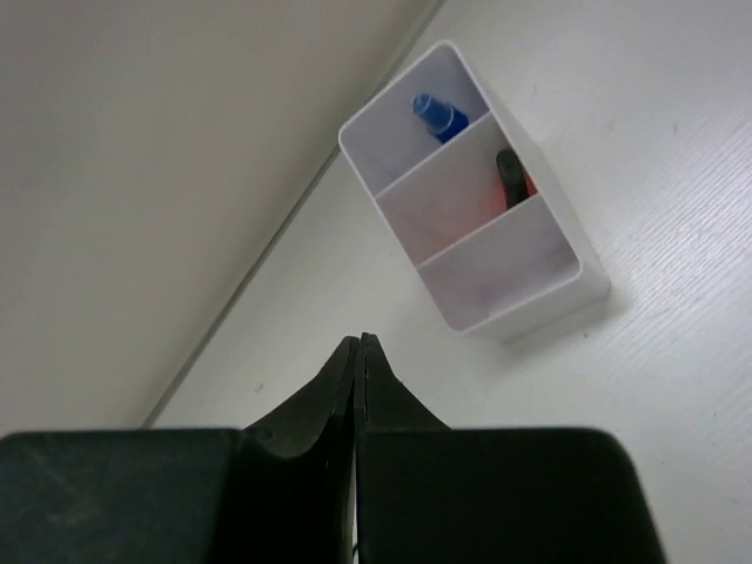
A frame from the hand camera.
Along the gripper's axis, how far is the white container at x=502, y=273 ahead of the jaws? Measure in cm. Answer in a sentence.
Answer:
The white container lies ahead of the gripper tips, along the gripper axis, by 14.0 centimeters.
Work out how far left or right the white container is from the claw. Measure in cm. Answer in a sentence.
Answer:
The lateral shift required before the jaws line up with the white container is 9.5 centimeters right.
